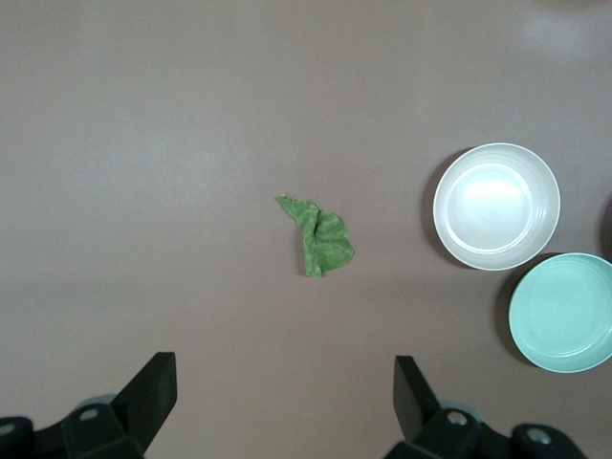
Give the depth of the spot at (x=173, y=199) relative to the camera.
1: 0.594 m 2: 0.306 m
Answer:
1: 0.594 m
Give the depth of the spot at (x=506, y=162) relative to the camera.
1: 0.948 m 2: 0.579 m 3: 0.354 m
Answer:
2: 0.579 m
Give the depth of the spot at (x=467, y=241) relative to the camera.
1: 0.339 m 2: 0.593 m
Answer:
2: 0.593 m
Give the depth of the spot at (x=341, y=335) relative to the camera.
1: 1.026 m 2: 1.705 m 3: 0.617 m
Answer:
3: 0.617 m
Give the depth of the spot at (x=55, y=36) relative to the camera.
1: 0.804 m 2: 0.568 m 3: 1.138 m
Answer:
2: 0.568 m
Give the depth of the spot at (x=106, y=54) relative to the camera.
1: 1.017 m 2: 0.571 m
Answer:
2: 0.571 m
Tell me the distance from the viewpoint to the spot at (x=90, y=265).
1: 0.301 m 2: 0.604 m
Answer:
2: 0.604 m
